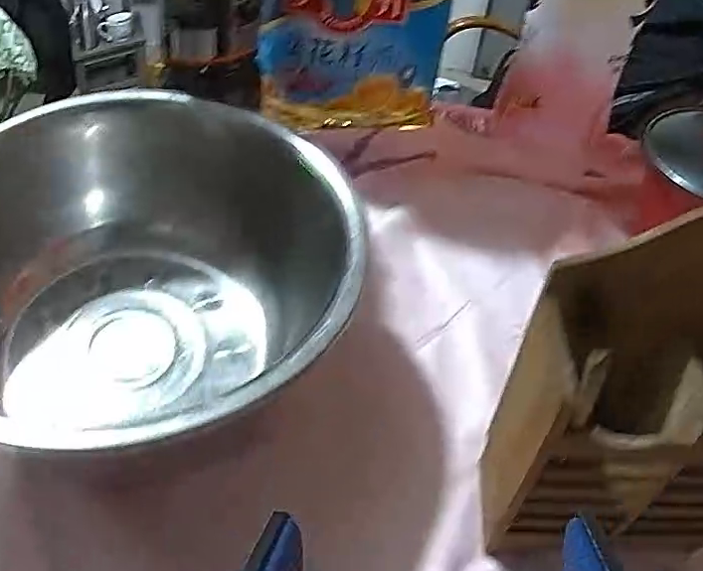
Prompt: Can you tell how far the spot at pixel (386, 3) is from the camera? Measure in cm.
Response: 44.2cm

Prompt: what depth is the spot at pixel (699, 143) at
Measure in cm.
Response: 41.0cm

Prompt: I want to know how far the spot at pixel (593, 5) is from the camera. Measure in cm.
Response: 41.9cm

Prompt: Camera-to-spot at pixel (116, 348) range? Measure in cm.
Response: 37.9cm

